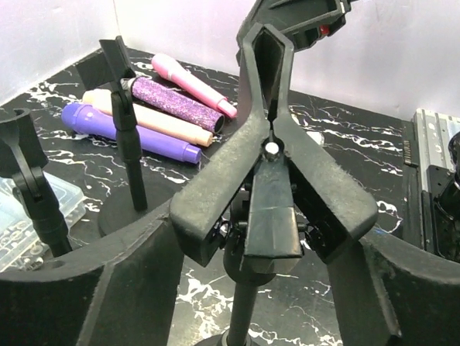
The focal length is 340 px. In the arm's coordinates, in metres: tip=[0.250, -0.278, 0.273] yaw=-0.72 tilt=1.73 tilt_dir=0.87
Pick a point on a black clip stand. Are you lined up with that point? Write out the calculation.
Black clip stand: at (8, 136)
Spot straight below the gripper: (253, 202)
Gap right in the image ≈ -0.172 m
Gap up in the image ≈ 0.090 m
Image right, in the arm's axes = (cos(yaw), sin(yaw)) = (cos(-0.72), sin(-0.72)) = (0.752, -0.659)
Image up, in the arm's axes = (-sin(yaw), cos(yaw)) = (0.659, 0.752)
Move = gap right × image right + gap up × image up = -0.172 × (0.752, -0.659) + 0.090 × (0.659, 0.752) = (-0.070, 0.181) m
New position = tip + move = (0.250, -0.278) + (-0.070, 0.181) = (0.180, -0.097) m
Length of the move = √((-0.070)² + 0.181²) = 0.194 m
Lined up (within 0.02 m)? 0.194 ≥ 0.02, so no
